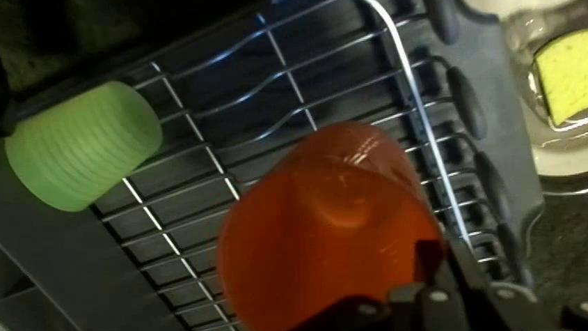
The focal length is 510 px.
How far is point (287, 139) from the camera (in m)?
0.42
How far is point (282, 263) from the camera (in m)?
0.20
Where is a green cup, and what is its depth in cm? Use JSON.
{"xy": [82, 145], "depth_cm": 35.5}
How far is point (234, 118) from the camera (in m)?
0.41
